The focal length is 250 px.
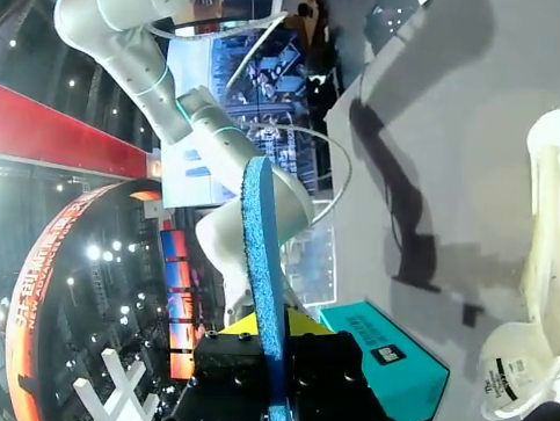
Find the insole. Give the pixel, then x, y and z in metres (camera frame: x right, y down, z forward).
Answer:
(256, 245), at (-0.007, 0.011, 0.078)

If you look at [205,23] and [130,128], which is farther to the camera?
[130,128]

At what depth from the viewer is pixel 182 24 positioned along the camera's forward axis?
4027 millimetres

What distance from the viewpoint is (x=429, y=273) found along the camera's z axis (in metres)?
0.361

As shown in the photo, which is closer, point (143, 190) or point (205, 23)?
point (205, 23)

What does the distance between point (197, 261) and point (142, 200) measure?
2405 millimetres

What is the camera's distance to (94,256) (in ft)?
13.698

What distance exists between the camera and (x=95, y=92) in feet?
13.999

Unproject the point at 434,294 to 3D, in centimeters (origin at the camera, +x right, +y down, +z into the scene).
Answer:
(26.4, 14.1, 34.3)

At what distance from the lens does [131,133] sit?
5971 millimetres

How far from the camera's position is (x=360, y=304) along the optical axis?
0.606 meters

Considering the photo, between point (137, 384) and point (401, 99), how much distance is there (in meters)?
7.152

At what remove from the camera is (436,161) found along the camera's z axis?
1.082 ft

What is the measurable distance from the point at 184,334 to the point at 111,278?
2.789 meters

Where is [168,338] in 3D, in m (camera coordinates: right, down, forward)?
(-3.408, 3.804, 6.157)

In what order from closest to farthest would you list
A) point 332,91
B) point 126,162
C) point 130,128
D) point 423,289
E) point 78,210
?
point 423,289, point 332,91, point 78,210, point 126,162, point 130,128

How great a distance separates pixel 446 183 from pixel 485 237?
0.349 ft

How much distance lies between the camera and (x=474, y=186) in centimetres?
25.1
